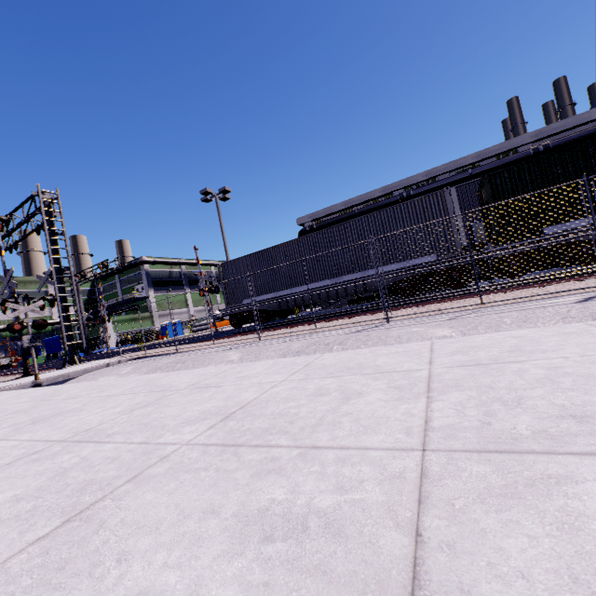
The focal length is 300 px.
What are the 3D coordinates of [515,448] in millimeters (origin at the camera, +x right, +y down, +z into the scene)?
(820, 567, 1124)

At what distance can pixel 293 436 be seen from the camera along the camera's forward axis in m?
1.62

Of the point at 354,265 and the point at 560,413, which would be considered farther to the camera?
the point at 354,265

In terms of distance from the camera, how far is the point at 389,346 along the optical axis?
361cm

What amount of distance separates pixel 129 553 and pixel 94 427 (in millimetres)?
2047

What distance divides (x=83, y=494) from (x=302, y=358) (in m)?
2.77

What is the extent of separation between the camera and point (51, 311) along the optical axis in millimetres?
53031

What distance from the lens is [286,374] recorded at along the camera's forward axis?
3.20 m

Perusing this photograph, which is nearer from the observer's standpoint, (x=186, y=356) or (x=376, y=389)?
(x=376, y=389)

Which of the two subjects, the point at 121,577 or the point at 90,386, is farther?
the point at 90,386

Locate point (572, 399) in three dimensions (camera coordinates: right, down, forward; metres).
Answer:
(1.31, 0.48, 1.42)

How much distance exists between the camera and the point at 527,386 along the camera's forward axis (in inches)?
65.2

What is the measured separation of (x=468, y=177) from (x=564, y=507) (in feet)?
97.5

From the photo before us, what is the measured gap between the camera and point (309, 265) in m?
14.6

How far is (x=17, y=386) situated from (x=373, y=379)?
500 inches

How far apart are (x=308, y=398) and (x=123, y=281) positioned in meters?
63.3

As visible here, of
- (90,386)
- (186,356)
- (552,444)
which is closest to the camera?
(552,444)

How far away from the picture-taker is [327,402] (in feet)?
6.72

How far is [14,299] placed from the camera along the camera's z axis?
13375 millimetres

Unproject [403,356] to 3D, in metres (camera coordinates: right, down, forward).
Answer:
(1.06, 0.58, 2.98)

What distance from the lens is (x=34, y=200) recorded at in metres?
14.8

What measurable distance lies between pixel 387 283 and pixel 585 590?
12.6 metres

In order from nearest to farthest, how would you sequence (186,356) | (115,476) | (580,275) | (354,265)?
(115,476), (580,275), (186,356), (354,265)
